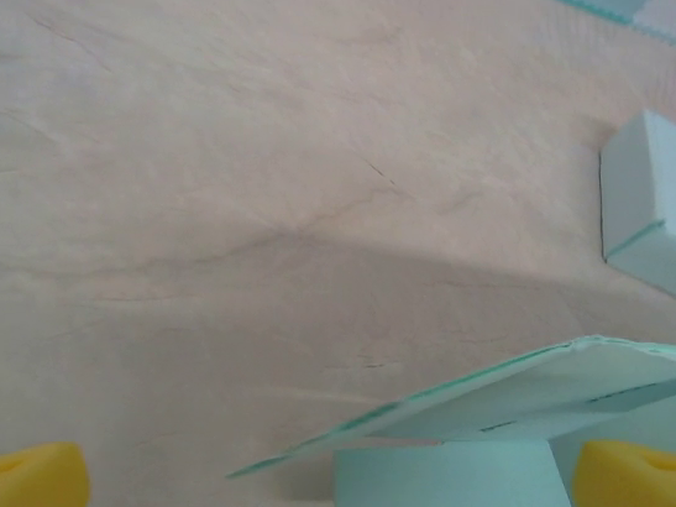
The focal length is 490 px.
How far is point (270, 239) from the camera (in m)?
0.232
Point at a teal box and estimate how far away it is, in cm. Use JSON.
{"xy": [663, 174], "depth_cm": 28.8}
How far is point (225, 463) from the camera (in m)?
0.182
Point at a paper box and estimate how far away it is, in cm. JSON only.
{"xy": [512, 459], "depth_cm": 18.9}
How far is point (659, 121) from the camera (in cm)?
31.6
